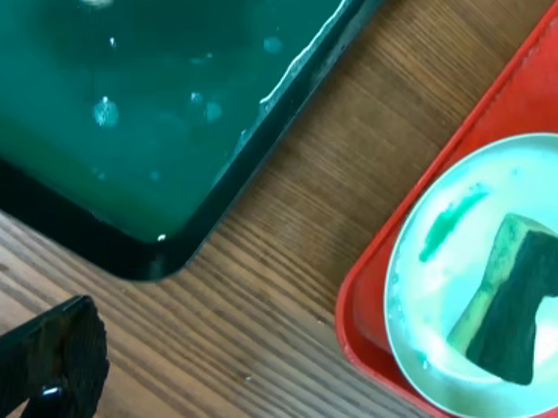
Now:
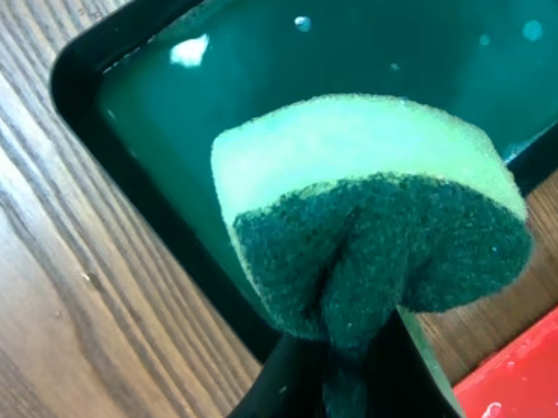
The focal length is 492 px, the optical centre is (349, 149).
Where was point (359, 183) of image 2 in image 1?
moved
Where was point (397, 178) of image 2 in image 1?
moved
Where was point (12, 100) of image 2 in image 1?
out of view
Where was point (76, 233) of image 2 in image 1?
out of view
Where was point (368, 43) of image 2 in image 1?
out of view
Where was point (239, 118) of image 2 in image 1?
[30, 38]
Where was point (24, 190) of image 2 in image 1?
out of view
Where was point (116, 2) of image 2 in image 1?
out of view
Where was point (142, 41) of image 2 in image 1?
out of view
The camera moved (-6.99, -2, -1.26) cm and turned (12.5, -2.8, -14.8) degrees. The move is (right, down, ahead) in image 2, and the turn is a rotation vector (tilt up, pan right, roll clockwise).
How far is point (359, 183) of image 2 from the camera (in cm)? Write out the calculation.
Match in image 1: it moved, so can't triangulate
Depth ≈ 6.0 cm
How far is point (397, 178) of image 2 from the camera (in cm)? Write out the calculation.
Match in image 1: it moved, so can't triangulate
Depth ≈ 6.1 cm
